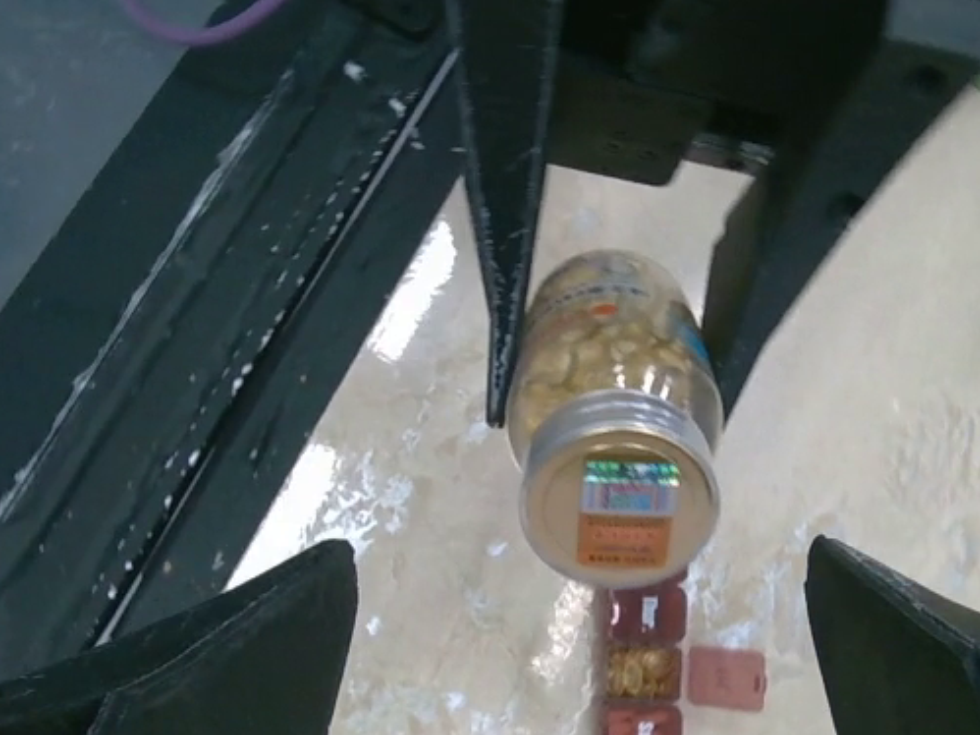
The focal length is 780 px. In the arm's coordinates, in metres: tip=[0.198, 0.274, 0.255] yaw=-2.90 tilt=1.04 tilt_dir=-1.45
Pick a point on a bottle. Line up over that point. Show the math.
Bottle: pixel (613, 403)
Spot straight below the gripper: (576, 557)
Offset right in the picture: about 0.006 m
Offset up in the picture: about 0.029 m
Picture right, in the arm's axes = (cos(yaw), sin(yaw)) = (cos(-2.90), sin(-2.90)) = (-0.971, -0.239)
Picture up, in the arm's axes = (-sin(yaw), cos(yaw)) = (0.239, -0.971)
Move = offset right * picture right + offset up * picture up = 0.006 * (-0.971, -0.239) + 0.029 * (0.239, -0.971) = (0.001, -0.030) m
Target = tip + move = (0.198, 0.274) + (0.001, -0.030) = (0.199, 0.244) m
Distance to move = sqrt(0.001^2 + (-0.030)^2) = 0.030 m
Already lined up (within 0.02 m)? 0.030 >= 0.02, so no
